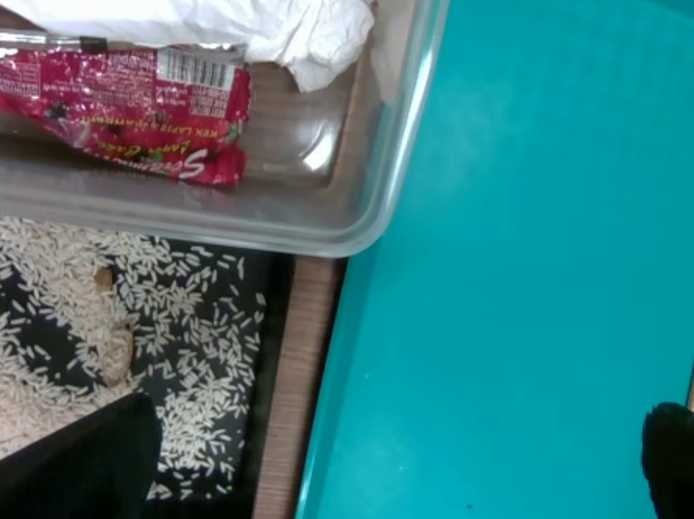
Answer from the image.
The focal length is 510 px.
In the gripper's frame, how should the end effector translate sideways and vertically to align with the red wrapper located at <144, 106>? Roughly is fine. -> The gripper should go 12 centimetres left and 3 centimetres up.
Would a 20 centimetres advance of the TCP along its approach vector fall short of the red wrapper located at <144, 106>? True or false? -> False.
